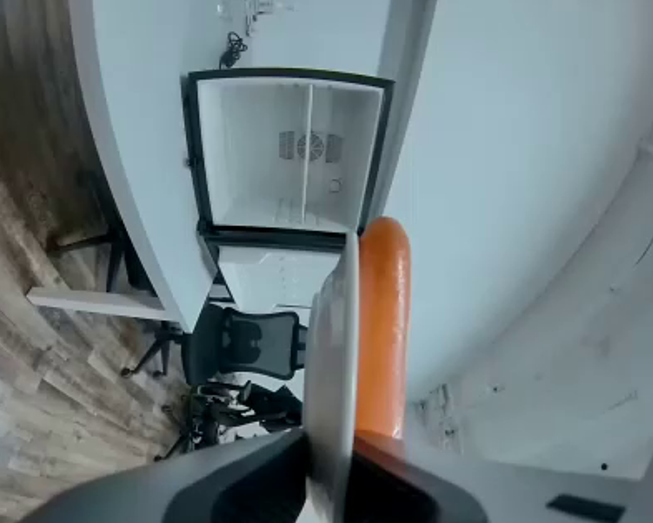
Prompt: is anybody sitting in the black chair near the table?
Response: no, the chair is empty.

Prompt: Estimate how far the carrot near (x=382, y=327) lies from pixel (x=544, y=326) in the physical scene.
Response: Approximately 250 centimeters

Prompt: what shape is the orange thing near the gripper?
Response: long with rounded ends

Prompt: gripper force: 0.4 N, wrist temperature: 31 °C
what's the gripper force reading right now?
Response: the gripper force is 0.4 N.

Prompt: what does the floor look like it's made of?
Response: it looks like wood planks.

